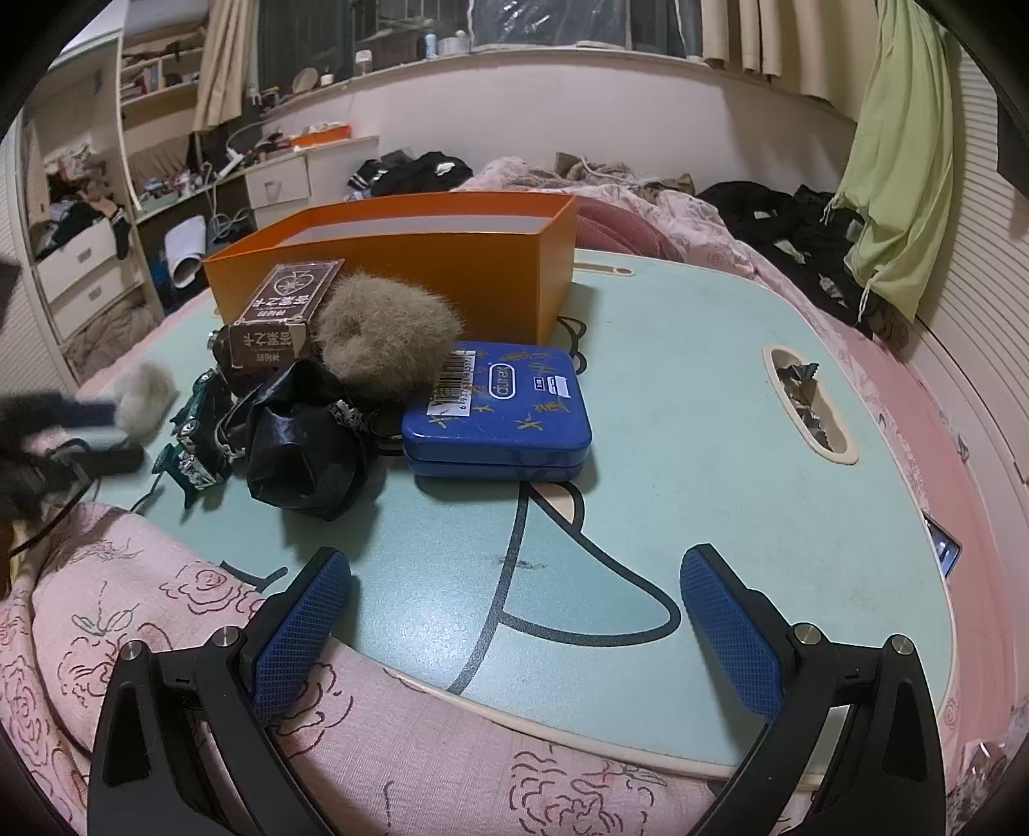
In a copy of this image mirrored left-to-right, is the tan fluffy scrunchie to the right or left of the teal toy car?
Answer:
left
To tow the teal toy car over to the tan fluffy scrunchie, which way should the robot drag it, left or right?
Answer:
right
